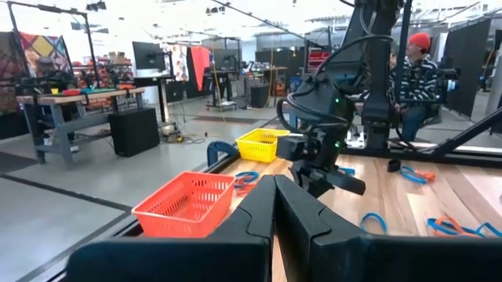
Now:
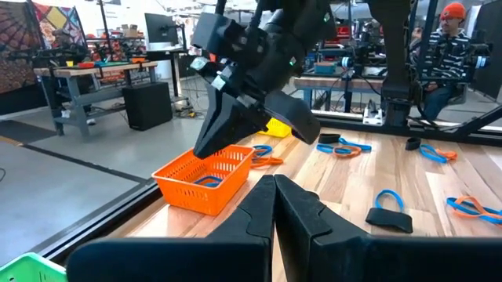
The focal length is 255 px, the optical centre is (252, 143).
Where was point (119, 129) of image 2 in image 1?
[104, 156]
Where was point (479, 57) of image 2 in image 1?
[449, 81]
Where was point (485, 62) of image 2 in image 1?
[455, 85]
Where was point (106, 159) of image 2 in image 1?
[90, 187]
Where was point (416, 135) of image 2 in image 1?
[396, 156]
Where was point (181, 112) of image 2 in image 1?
[168, 137]
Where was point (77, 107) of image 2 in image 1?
[60, 135]
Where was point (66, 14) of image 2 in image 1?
[52, 43]
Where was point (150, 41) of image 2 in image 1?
[137, 67]
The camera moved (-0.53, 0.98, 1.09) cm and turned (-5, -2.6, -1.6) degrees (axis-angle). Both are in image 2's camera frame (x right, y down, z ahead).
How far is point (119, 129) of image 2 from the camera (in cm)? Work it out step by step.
Match in image 1: (104, 156)
Lens distortion: small
Without the rotation = (104, 156) rotated by (5, 2.6, 1.6) degrees = (119, 130)
Shift in y = 130 - 129 = 1 px, too small to triangulate
Estimated depth ≈ 349.5 cm
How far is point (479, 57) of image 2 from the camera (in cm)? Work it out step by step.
Match in image 1: (449, 81)
Lens distortion: small
Without the rotation = (449, 81) rotated by (5, 2.6, 1.6) degrees = (476, 60)
Shift in x = 476 - 479 = -3 px, too small to triangulate
Estimated depth ≈ 130.9 cm
